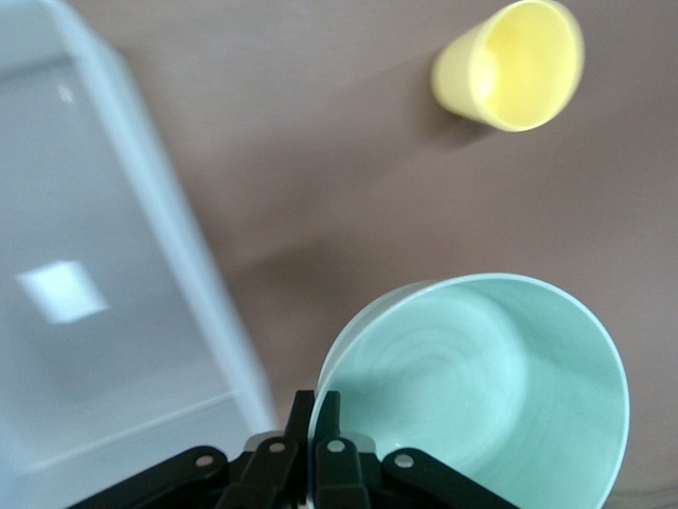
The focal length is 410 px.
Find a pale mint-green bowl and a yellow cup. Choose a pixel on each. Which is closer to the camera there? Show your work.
Pale mint-green bowl: pixel (485, 371), depth ≈ 19.2 cm
Yellow cup: pixel (510, 74), depth ≈ 31.9 cm
Compare the depths: 19.2 < 31.9
Answer: pale mint-green bowl
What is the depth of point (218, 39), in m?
0.281
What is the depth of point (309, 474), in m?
0.129
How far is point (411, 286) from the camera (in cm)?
16.4
